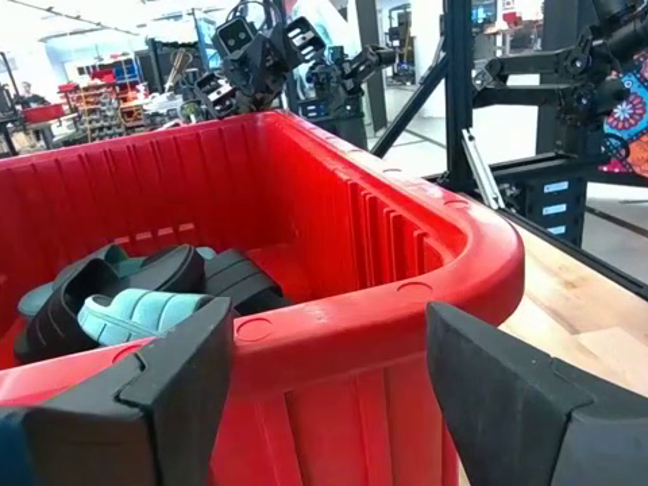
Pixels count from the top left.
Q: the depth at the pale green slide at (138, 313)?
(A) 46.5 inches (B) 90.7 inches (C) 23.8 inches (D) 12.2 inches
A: D
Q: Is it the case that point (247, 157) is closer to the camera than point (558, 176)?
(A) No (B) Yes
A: B
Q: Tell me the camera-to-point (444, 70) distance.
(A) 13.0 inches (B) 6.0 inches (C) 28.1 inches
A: C
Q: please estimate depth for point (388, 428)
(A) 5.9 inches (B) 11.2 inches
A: A
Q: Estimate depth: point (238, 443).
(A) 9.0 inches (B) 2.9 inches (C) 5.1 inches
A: C
